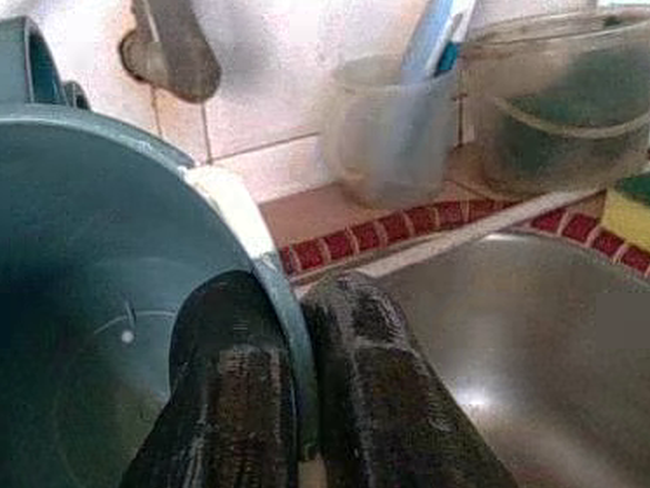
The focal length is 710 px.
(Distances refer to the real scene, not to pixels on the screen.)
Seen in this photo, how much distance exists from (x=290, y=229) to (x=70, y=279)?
290 mm

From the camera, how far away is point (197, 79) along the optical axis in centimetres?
33.1

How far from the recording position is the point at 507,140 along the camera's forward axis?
1.400 ft

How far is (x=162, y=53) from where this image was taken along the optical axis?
32.1cm

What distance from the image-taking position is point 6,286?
13.2 centimetres

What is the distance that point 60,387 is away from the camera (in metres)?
0.144

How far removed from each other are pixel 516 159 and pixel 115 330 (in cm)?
32.8

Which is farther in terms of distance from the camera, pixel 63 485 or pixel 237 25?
pixel 237 25

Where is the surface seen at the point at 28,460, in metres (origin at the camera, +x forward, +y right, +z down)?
(0.136, -0.060, 0.044)

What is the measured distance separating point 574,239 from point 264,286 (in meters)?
0.362

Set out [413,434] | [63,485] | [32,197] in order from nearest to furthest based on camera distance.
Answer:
[413,434], [32,197], [63,485]

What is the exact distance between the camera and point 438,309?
438 millimetres

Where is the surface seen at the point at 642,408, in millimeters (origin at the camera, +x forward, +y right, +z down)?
(399, 170, 89)

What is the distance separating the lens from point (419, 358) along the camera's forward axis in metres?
0.076

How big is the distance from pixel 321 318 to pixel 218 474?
0.093 feet

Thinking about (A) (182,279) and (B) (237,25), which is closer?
(A) (182,279)

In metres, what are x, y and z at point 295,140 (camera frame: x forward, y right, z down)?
(0.457, -0.020, -0.067)

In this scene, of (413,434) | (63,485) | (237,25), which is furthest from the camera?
(237,25)

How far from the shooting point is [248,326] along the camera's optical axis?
78mm

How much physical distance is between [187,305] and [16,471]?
0.249 feet

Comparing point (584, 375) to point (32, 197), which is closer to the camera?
point (32, 197)

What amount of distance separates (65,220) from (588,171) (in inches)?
13.95

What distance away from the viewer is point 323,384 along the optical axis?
3.08 inches
